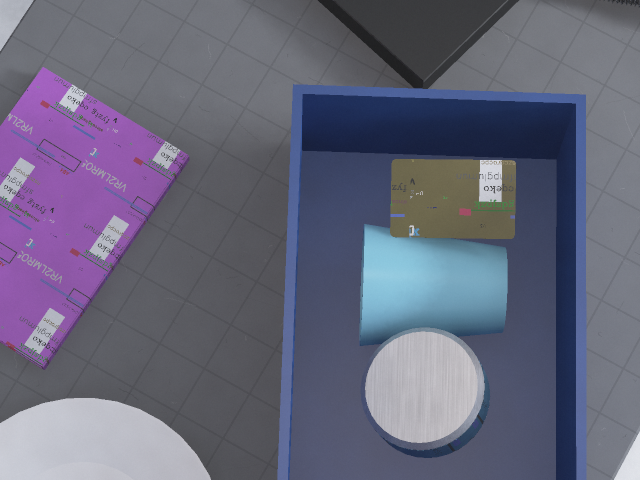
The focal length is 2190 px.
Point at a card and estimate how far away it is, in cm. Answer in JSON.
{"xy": [453, 198], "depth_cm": 150.4}
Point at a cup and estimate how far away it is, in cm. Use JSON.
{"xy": [430, 286], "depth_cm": 149.6}
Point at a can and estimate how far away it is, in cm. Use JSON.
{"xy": [425, 392], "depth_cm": 147.6}
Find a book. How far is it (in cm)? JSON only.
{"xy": [69, 207], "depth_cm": 158.4}
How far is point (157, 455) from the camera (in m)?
1.529
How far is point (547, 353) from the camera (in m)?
1.564
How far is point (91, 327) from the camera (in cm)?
156.9
